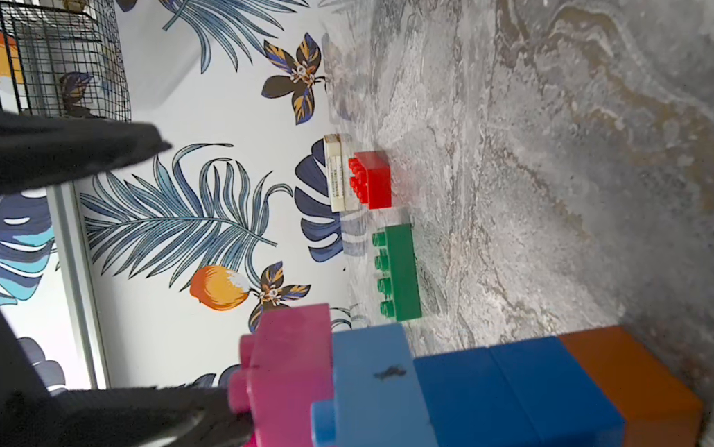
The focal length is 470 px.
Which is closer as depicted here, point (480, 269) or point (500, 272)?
point (500, 272)

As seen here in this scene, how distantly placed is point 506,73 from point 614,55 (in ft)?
0.193

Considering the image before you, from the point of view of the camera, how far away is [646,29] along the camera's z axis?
9.8 cm

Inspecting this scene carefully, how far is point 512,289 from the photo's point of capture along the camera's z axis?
17.5cm

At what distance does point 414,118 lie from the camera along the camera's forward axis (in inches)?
11.28

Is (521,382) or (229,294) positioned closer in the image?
(521,382)

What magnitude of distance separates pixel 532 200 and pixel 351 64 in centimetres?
36.8

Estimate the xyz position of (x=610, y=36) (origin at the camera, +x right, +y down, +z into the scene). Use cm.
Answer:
(6.5, -4.5, 11.0)

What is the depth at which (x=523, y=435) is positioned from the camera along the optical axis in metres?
0.085

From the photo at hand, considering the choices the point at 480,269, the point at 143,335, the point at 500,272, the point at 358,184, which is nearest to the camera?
the point at 500,272

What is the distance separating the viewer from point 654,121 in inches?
3.82

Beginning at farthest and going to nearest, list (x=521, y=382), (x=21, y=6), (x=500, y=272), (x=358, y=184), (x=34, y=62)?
(x=34, y=62)
(x=21, y=6)
(x=358, y=184)
(x=500, y=272)
(x=521, y=382)

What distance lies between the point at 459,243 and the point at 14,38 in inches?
26.45

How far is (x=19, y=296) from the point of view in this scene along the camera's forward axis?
0.760 meters

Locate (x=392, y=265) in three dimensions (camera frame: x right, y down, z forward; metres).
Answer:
(0.026, 0.027, 0.317)

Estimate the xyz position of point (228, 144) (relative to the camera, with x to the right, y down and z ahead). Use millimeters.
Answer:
(-193, -115, 799)

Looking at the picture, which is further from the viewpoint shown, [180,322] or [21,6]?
[180,322]

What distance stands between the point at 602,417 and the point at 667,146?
5.8 cm

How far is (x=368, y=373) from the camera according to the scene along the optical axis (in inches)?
4.14

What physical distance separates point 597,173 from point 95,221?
0.797 meters

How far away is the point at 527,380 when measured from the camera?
0.324 feet

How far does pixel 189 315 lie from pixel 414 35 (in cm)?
65.8

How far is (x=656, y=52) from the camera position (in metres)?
0.096
